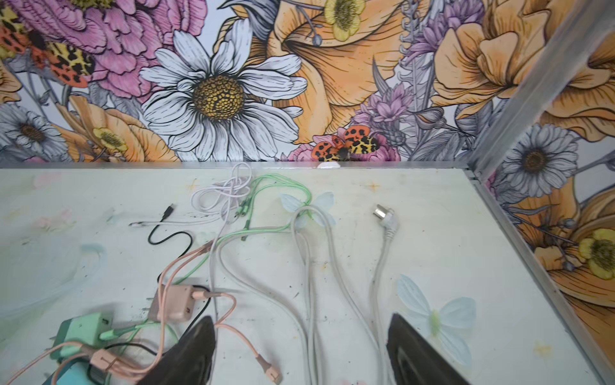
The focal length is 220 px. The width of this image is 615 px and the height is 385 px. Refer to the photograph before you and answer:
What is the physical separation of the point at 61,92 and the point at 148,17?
0.822ft

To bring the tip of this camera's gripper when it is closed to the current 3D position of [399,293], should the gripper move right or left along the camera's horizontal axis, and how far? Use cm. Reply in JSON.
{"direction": "right", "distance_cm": 14.3}

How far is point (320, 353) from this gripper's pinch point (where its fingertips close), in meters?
0.211

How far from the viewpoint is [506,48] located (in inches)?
13.67

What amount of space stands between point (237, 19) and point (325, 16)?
0.445 feet

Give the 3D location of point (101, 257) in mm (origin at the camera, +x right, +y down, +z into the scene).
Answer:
(-331, 83, 354)

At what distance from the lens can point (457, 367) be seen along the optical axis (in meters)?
0.258

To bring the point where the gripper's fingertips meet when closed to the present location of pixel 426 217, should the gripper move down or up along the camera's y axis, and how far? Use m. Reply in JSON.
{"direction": "up", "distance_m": 0.026}

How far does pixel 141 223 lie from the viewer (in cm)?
39.4

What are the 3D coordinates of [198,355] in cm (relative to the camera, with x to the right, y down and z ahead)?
(-3.7, 5.0, 7.7)

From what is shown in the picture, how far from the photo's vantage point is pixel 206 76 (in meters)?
0.387

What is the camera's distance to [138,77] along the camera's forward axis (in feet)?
1.289

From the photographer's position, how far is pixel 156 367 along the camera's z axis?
0.066 meters

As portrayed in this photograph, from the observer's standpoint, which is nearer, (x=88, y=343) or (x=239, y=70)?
(x=88, y=343)

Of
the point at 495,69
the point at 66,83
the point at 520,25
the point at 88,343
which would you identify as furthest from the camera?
the point at 66,83

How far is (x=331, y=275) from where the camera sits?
12.93 inches

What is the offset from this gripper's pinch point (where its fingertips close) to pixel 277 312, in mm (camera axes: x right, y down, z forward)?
(-32, 90, 204)

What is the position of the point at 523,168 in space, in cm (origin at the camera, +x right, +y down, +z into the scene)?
(42.7, -6.4, 41.3)

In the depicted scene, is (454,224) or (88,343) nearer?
(88,343)

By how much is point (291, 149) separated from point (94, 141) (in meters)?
0.451

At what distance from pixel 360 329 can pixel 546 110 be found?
0.473 metres

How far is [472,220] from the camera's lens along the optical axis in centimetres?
38.5

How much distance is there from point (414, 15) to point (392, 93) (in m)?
0.108

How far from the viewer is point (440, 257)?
13.54 inches

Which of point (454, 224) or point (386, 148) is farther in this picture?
point (386, 148)

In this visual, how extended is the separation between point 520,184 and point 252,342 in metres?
0.551

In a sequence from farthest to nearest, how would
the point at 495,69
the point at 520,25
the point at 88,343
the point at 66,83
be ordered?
the point at 66,83 > the point at 495,69 > the point at 520,25 > the point at 88,343
